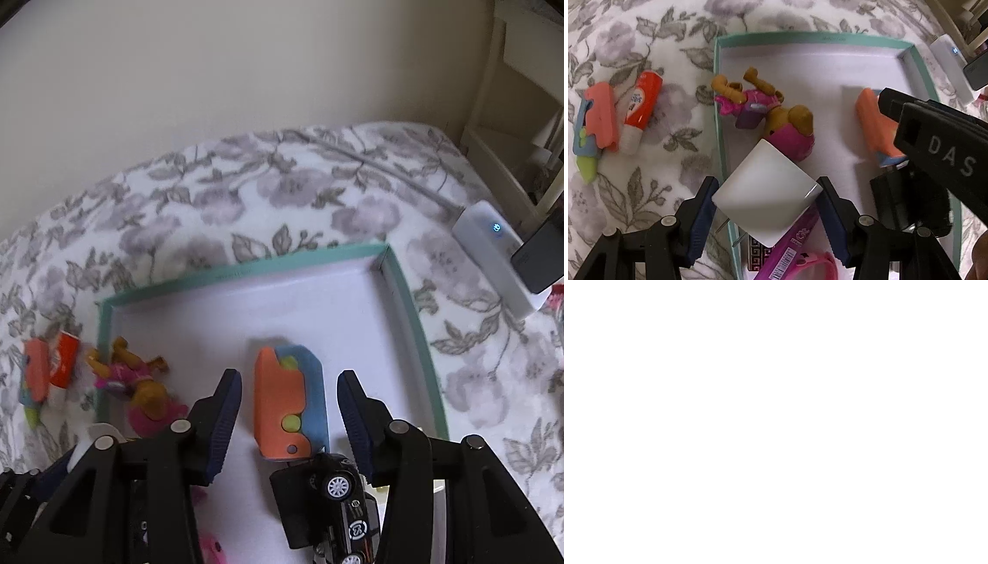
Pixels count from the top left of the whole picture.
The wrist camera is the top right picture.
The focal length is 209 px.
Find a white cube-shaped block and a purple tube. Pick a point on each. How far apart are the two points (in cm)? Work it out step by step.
White cube-shaped block: at (766, 196), depth ≈ 9.4 cm
Purple tube: at (789, 254), depth ≈ 12.5 cm
Offset in the image plane ≈ 5.8 cm
Depth offset = 12.5 - 9.4 = 3.1 cm
Total distance = sqrt(offset in the image plane^2 + depth offset^2) = sqrt(5.8^2 + 3.1^2) = 6.6 cm
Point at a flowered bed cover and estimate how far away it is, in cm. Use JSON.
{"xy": [630, 31], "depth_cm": 19.7}
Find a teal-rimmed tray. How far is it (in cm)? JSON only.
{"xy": [720, 112], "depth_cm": 14.1}
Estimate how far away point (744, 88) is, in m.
0.183
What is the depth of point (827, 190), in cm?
9.5
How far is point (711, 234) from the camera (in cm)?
14.7
